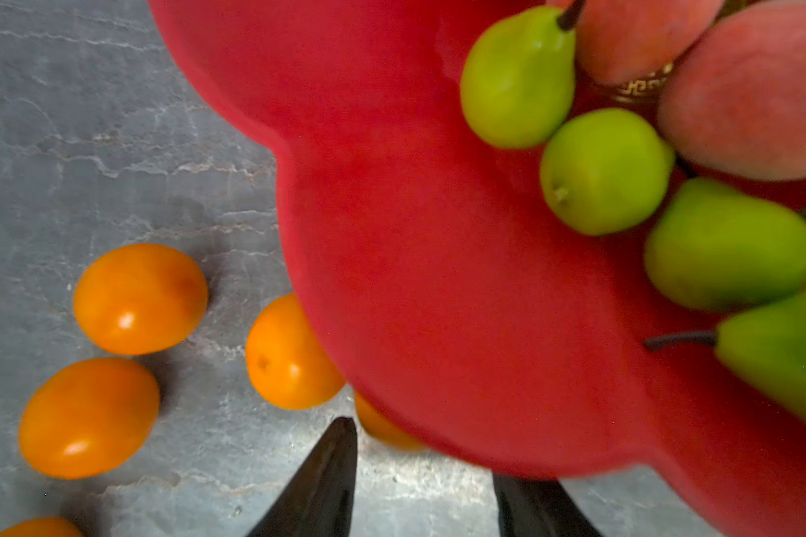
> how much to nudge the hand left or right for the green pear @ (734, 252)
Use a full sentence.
The lateral shift required before the jaws line up with the green pear @ (734, 252) is 0.067 m to the right.
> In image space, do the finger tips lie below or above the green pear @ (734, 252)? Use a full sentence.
In the 2D image, the finger tips are below the green pear @ (734, 252).
